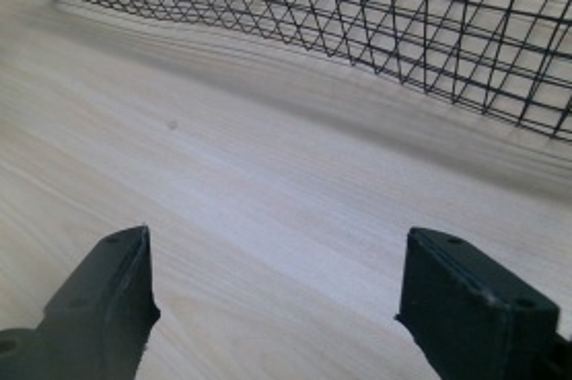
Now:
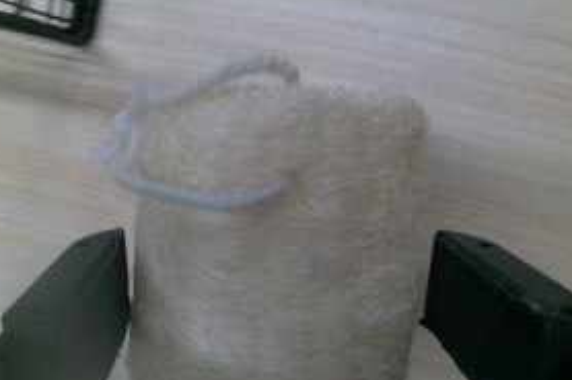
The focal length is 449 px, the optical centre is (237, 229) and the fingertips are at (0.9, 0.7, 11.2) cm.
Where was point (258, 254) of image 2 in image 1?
out of view
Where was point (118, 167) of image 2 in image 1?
out of view
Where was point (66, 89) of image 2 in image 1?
out of view
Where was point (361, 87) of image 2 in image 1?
out of view
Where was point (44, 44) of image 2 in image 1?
[563, 161]
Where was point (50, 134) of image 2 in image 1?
[551, 223]
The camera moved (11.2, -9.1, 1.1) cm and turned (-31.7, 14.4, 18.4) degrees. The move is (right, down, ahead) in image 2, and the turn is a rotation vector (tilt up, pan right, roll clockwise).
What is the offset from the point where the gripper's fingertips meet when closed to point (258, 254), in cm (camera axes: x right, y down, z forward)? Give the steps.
Match in image 1: out of view, so can't triangulate
Depth by eye ≈ 7.3 cm
Right of the camera = (x - centre x) · depth / focal length = (258 - 237) · 7.3 / 449 = 0.3 cm
Down from the camera = (y - centre y) · depth / focal length = (254 - 229) · 7.3 / 449 = 0.4 cm
Offset = (right, down, depth) - fingertips = (0.3, 0.4, 7.3) - (0.9, 0.7, 11.2) = (-0.6, -0.3, -3.9) cm
Between the fingers? maybe
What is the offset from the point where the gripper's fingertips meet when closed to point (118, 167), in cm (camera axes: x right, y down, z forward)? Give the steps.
Match in image 1: out of view, so can't triangulate
Depth by eye ≈ 13.1 cm
Right of the camera = (x - centre x) · depth / focal length = (118 - 237) · 13.1 / 449 = -3.5 cm
Down from the camera = (y - centre y) · depth / focal length = (167 - 229) · 13.1 / 449 = -1.8 cm
Offset = (right, down, depth) - fingertips = (-3.5, -1.8, 13.1) - (0.9, 0.7, 11.2) = (-4.4, -2.5, 1.9) cm
Between the fingers? no
